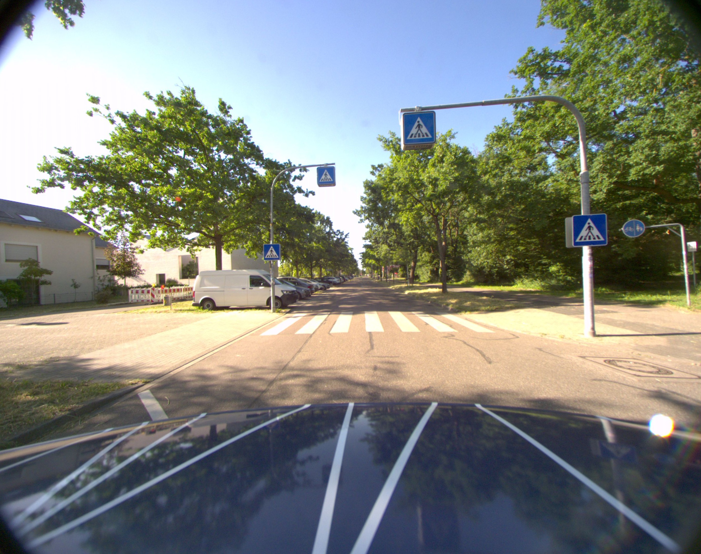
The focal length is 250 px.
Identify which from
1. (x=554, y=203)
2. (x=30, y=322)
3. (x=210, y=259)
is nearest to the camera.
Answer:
(x=30, y=322)

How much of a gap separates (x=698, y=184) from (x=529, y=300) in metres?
11.3

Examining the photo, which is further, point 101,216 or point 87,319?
point 101,216

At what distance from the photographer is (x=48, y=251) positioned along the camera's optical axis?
2226cm

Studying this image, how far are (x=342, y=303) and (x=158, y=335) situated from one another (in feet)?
29.2

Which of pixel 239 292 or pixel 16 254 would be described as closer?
pixel 239 292

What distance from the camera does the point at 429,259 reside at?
38.7m

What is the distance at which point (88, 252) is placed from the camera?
2501 cm

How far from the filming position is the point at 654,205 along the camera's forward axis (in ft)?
50.7

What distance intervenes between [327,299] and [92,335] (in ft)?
40.9

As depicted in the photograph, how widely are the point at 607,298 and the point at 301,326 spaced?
47.4 ft

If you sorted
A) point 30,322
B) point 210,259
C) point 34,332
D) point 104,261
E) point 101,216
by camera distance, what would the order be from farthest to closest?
1. point 210,259
2. point 104,261
3. point 101,216
4. point 30,322
5. point 34,332

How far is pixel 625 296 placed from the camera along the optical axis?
1230 centimetres

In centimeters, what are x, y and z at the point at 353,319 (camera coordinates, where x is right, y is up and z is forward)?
(8, -152, 958)

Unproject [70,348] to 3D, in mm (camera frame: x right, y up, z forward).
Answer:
(-7432, -1823, 6511)

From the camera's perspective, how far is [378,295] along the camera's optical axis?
69.6 ft

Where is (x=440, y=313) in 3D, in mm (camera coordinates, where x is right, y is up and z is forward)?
(4040, -1528, 11221)

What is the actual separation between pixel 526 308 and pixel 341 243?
174 feet

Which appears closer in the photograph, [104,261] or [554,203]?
[554,203]

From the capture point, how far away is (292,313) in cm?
1208

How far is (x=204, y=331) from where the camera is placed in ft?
27.1

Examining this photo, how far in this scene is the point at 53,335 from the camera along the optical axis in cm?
829

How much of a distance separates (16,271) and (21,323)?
16892mm
